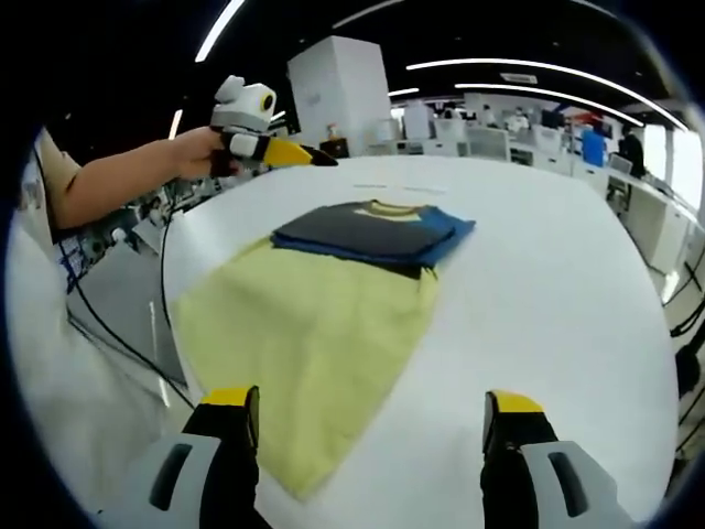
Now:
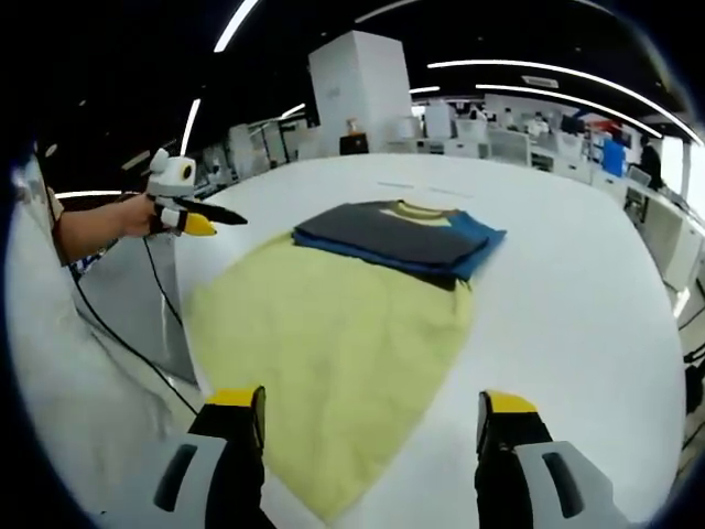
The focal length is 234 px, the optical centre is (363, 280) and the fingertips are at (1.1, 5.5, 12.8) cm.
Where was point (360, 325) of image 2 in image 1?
[331, 316]
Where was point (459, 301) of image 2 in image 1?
[424, 288]
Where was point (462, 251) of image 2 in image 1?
[427, 242]
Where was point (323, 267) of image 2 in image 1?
[299, 266]
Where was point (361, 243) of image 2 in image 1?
[334, 241]
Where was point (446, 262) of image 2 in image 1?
[412, 253]
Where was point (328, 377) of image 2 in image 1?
[302, 366]
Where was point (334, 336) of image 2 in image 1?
[307, 328]
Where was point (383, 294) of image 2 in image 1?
[354, 287]
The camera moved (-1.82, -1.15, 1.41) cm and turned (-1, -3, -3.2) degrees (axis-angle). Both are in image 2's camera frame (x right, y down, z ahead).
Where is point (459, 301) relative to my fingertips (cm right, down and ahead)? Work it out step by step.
In image 1: (424, 288)
Lens distortion: too large to triangulate
Depth by eye ≈ 20.2 cm
Right of the camera ≈ 8.9 cm
Down from the camera ≈ 1.9 cm
Offset = (right, down, depth) − fingertips = (8.9, 1.9, 20.2) − (1.1, 5.5, 12.8) = (7.8, -3.6, 7.4) cm
Would closing now pinch that exact spot? no
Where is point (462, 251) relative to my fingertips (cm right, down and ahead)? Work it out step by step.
In image 1: (427, 242)
Lens distortion: too large to triangulate
Depth by eye ≈ 25.3 cm
Right of the camera ≈ 11.5 cm
Down from the camera ≈ -3.3 cm
Offset = (right, down, depth) − fingertips = (11.5, -3.3, 25.3) − (1.1, 5.5, 12.8) = (10.4, -8.8, 12.5) cm
Would closing now pinch that exact spot? no
